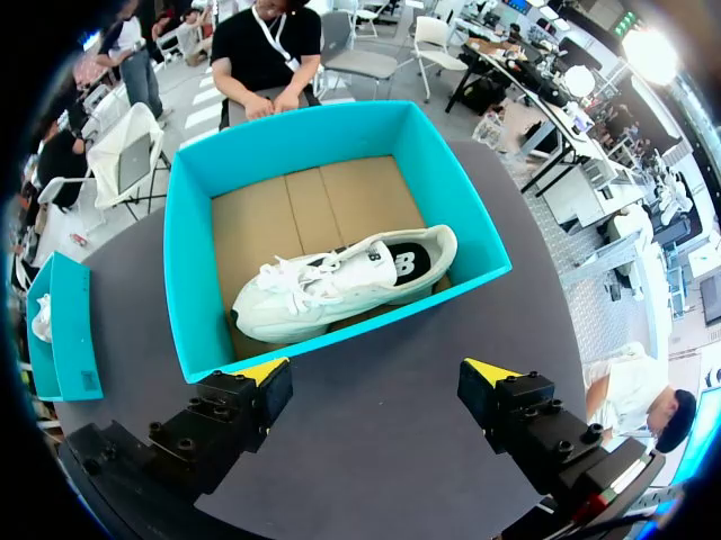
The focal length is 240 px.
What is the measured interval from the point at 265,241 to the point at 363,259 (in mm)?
180

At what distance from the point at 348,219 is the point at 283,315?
193 mm

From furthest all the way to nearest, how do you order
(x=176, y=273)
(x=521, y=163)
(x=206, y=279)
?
1. (x=521, y=163)
2. (x=206, y=279)
3. (x=176, y=273)

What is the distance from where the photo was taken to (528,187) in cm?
134.9

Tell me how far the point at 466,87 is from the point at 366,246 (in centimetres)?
253.8

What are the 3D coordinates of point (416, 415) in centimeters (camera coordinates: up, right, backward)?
(-21.3, 6.0, -31.6)

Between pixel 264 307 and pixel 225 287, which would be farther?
pixel 225 287

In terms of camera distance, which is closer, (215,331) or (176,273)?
(176,273)

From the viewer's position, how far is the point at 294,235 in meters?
0.35

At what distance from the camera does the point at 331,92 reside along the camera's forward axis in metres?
1.54

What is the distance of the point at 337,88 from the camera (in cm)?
157.5

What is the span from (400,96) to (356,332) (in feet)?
7.41

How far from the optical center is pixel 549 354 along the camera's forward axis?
0.39 metres

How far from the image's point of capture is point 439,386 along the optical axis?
1.098ft

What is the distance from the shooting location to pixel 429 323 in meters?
0.36

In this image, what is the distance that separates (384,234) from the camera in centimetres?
27.6

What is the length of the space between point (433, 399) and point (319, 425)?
17.7cm

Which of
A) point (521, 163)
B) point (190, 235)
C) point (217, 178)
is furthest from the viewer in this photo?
point (521, 163)

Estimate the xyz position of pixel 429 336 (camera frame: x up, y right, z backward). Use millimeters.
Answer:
(-93, 81, -353)

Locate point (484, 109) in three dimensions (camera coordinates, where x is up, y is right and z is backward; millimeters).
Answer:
(1699, 1094, -1780)

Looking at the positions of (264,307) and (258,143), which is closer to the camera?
(264,307)

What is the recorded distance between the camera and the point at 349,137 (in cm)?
34.6

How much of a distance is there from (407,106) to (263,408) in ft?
1.35
